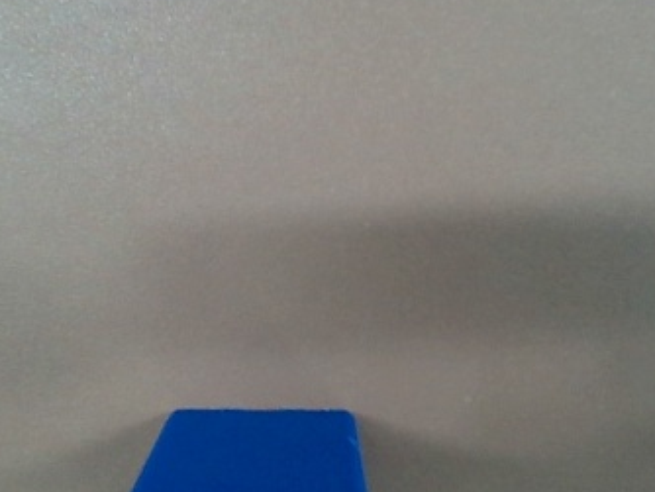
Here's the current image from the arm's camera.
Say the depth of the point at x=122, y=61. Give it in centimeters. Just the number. 16.9
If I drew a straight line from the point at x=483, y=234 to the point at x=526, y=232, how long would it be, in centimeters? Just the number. 1.0
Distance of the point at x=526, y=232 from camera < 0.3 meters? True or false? True
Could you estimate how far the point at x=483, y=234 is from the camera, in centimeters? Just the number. 17.7
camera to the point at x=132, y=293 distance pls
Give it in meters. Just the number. 0.176
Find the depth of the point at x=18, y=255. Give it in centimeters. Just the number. 17.4
